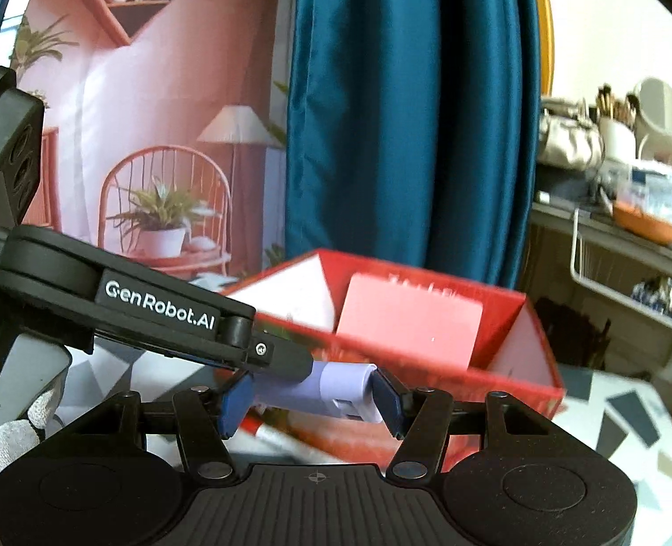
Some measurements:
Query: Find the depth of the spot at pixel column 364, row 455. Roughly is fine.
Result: Approximately 26 centimetres.
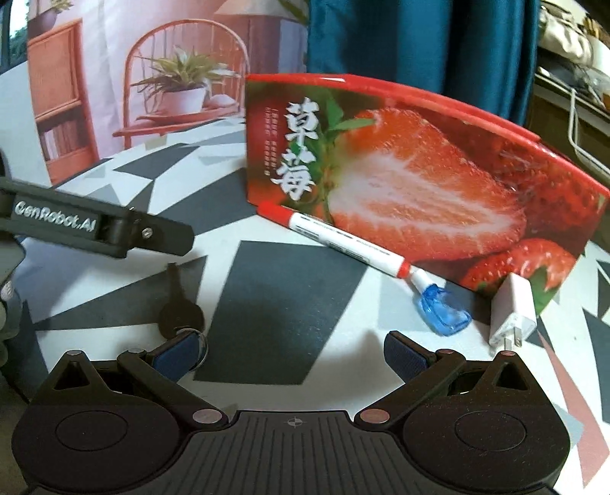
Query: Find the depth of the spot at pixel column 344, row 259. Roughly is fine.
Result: Approximately 22 centimetres.
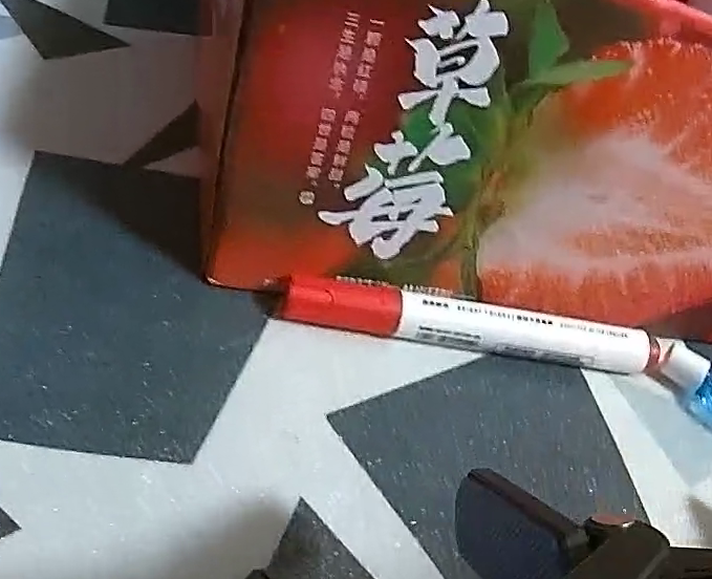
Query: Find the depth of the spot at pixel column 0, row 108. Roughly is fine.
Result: Approximately 32 centimetres.
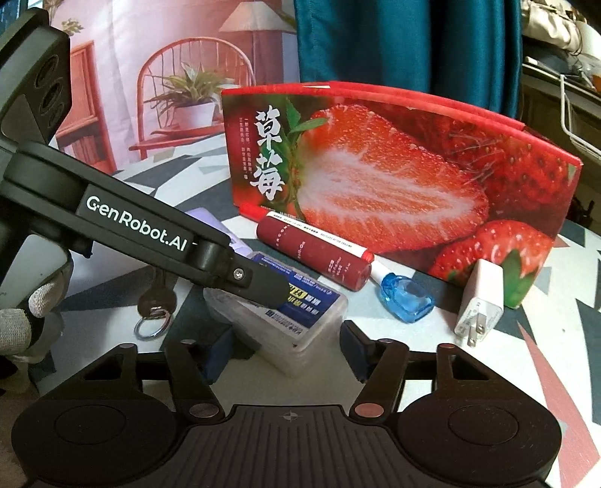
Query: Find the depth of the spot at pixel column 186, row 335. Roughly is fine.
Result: Approximately 17 centimetres.
